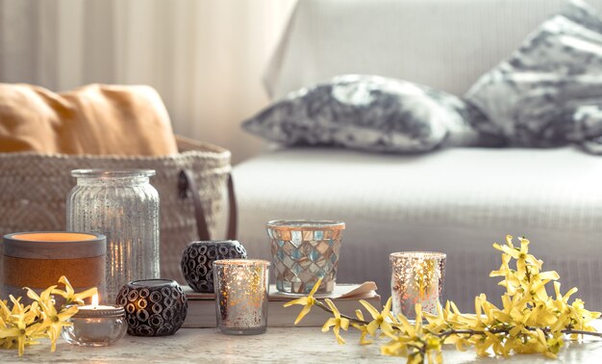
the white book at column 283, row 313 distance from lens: 1.68 meters
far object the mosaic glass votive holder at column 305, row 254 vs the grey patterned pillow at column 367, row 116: the grey patterned pillow
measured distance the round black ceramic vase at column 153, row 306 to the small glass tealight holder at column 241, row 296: 0.10 meters
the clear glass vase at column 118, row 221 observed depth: 1.78 meters
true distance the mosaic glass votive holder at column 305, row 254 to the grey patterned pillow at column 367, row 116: 1.23 meters
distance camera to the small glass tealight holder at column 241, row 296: 1.61 meters
